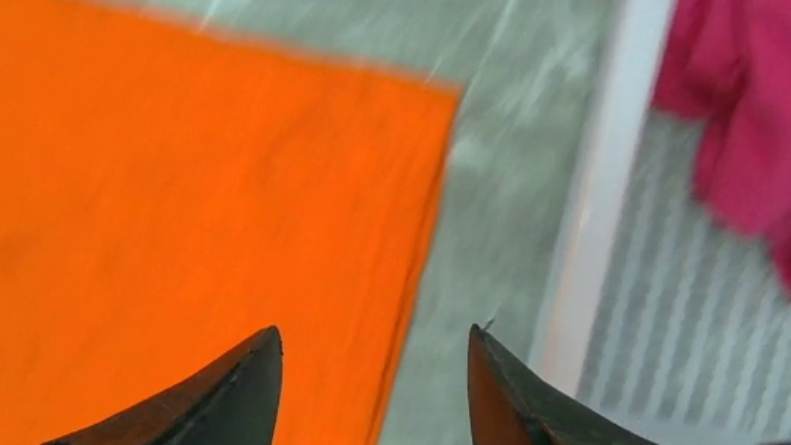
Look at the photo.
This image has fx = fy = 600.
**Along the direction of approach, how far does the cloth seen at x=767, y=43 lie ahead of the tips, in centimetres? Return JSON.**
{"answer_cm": 13.5}

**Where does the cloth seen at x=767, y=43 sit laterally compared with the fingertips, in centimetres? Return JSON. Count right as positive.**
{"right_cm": 15.0}

